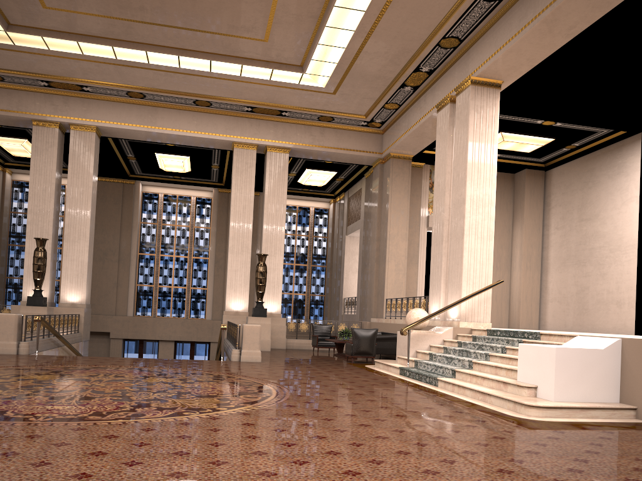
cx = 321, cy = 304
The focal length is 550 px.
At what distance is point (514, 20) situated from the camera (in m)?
10.4

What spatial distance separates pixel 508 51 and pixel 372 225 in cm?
848

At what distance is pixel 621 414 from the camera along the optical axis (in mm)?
6609

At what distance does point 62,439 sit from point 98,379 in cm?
387

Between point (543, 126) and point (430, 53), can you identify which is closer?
point (430, 53)

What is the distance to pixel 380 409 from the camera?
6440 mm

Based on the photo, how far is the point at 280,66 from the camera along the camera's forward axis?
46.2 ft

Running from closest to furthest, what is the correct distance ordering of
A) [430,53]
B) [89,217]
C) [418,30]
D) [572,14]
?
[572,14], [418,30], [430,53], [89,217]

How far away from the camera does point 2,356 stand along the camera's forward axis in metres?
10.6

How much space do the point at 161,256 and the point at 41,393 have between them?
18.0 meters

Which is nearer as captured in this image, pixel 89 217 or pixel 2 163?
pixel 89 217

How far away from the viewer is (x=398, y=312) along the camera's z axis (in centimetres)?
1604

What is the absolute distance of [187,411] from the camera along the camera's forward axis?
18.8 feet

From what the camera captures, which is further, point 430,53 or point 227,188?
point 227,188

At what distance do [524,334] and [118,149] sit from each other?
50.2 feet

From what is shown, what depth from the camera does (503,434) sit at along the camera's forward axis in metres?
5.31

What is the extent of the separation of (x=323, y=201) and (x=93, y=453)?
22.2 metres

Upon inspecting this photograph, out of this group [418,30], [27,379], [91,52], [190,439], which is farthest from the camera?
[91,52]

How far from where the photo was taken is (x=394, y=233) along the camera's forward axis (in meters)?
17.5

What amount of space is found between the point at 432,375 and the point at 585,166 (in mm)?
11027

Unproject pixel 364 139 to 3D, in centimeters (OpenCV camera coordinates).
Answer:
(141, -534, 1790)

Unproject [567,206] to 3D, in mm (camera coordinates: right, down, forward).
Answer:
(7803, -3094, 17514)

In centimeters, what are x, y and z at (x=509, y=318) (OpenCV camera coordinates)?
(649, 50, 1903)
